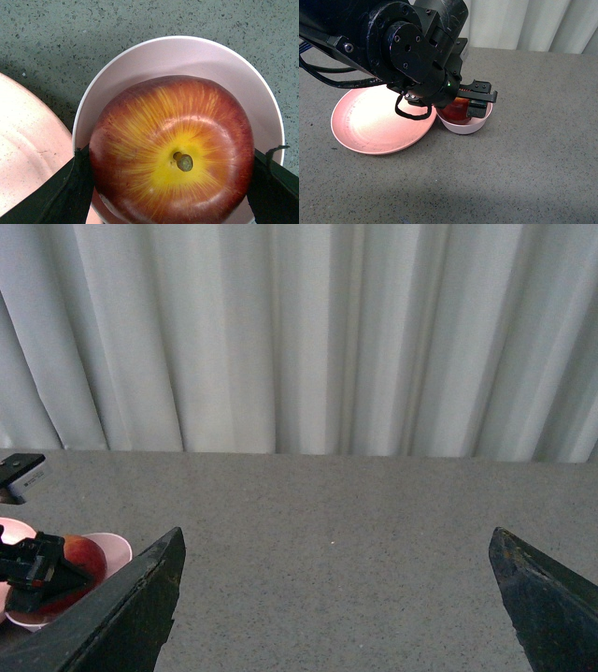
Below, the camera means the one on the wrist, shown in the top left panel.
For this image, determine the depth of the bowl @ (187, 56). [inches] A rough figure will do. 4
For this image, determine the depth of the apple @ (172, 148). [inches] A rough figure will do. 3
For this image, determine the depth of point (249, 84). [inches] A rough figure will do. 4
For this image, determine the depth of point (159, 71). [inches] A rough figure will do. 5
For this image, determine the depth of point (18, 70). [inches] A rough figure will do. 5
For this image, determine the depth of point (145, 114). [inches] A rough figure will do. 3
